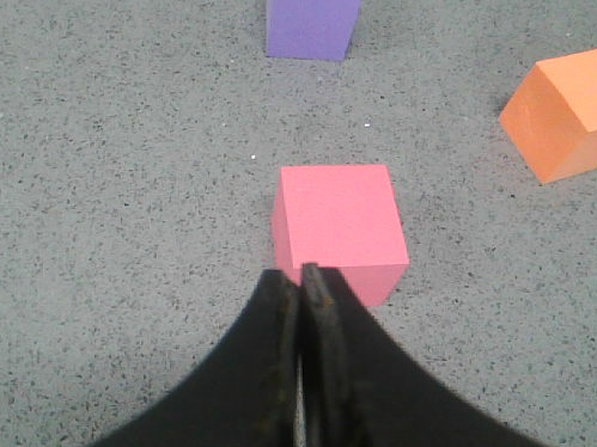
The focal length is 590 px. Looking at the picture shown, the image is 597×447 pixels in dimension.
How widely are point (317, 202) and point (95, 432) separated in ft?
0.516

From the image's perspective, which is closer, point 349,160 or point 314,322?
point 314,322

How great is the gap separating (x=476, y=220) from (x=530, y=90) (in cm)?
9.7

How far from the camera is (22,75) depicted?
397 millimetres

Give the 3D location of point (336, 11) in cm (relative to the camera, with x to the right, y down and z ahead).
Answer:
(2.7, -14.8, 39.9)

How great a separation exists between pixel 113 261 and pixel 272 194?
4.12 inches

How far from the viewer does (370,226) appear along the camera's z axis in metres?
0.304

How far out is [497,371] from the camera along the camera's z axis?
341mm

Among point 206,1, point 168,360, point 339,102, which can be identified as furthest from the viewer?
point 206,1

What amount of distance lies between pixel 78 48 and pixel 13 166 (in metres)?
0.106

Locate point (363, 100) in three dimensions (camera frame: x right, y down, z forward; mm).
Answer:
(48, -90, 427)

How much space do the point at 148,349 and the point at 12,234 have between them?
4.19 inches

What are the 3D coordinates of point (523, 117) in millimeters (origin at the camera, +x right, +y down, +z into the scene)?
(158, -74, 408)

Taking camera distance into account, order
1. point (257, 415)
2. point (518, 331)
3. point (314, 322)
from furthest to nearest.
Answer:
1. point (518, 331)
2. point (314, 322)
3. point (257, 415)

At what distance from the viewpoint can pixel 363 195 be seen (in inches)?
12.32

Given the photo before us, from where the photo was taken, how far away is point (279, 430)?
2.69 inches

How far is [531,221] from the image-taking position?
39.4cm

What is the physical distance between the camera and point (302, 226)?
0.299 meters

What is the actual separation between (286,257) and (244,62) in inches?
7.28

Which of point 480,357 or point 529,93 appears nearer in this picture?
point 480,357

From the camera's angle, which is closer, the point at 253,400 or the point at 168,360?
the point at 253,400

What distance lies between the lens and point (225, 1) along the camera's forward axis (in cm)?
45.9

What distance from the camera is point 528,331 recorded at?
13.98 inches
